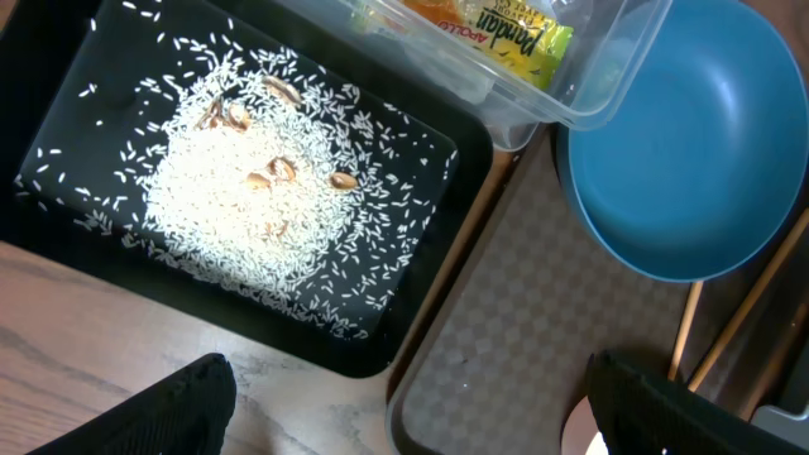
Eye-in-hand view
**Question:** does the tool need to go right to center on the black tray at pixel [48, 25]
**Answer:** No.

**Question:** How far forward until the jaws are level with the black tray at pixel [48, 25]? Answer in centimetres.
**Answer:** The black tray at pixel [48, 25]: 18.7 centimetres.

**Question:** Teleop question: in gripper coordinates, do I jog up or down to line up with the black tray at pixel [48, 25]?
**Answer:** In the tool frame, pointing straight at the black tray at pixel [48, 25] requires the gripper to move up.

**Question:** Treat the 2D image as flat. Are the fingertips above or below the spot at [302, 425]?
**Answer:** The fingertips appear above the spot at [302, 425] in the 2D image.

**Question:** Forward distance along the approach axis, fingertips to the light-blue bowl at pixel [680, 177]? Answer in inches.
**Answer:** 10.0 inches ahead.

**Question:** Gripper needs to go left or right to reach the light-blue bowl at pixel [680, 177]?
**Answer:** That's right.

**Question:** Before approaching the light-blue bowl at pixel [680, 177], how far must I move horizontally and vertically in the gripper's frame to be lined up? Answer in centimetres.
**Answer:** Shift 22.9 centimetres to the right and 3.9 centimetres down.

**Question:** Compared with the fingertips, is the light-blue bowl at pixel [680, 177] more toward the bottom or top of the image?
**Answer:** The light-blue bowl at pixel [680, 177] is nearer the top of the image than the fingertips.

